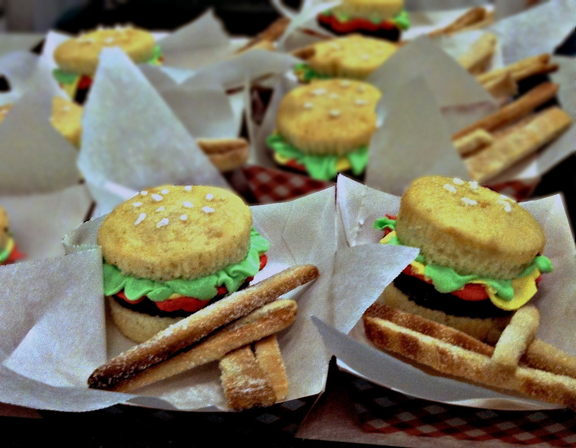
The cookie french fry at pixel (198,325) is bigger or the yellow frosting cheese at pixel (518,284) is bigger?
cookie french fry
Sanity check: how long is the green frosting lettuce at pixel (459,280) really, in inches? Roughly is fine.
3
